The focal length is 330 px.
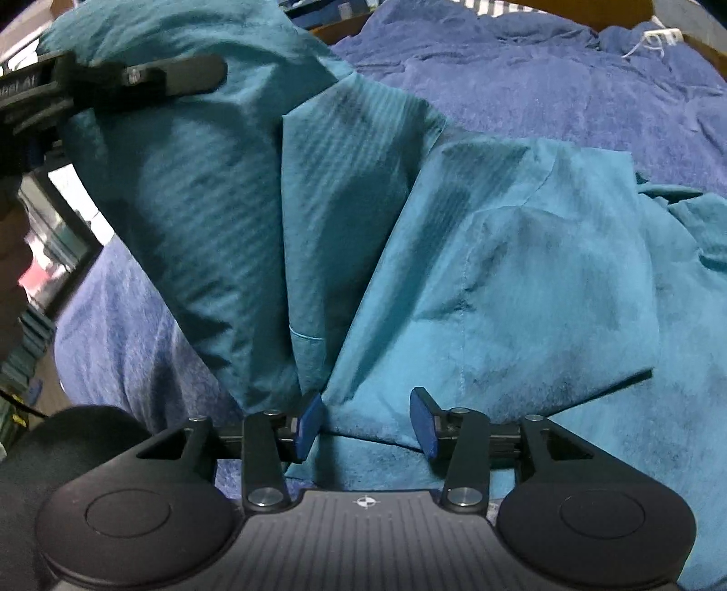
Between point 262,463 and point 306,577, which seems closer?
point 306,577

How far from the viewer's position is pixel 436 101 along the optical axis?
56.4cm

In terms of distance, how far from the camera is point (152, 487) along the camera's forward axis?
1.96 inches

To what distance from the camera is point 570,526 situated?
4.4 cm

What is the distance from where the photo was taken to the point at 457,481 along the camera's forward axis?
0.062 meters

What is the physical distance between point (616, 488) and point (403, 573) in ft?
0.154

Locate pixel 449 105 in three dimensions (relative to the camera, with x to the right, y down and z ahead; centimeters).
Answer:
(15.4, -39.0, 53.7)

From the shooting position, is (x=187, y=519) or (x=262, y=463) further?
(x=262, y=463)

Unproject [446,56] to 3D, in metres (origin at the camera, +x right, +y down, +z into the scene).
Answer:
(0.263, -0.857, 0.868)

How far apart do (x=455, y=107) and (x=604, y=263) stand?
502 mm

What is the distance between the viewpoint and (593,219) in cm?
19.4

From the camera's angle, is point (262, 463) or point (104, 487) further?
point (262, 463)

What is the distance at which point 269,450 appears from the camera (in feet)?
0.249

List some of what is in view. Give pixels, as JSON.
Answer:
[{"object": "bedspread", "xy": [567, 77]}, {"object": "dark sleeve", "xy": [59, 454]}, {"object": "teal garment", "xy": [522, 272]}]

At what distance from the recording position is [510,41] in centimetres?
100.9

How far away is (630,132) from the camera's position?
0.345m

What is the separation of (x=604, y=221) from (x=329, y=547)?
0.808ft
